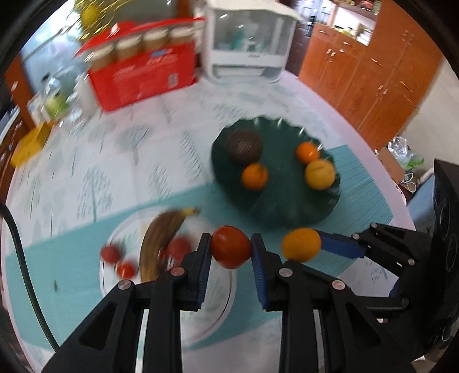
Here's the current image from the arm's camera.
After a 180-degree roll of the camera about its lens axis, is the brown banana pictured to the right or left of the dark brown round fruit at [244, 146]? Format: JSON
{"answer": "right"}
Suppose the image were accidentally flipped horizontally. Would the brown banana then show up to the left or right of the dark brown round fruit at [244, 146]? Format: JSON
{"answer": "right"}
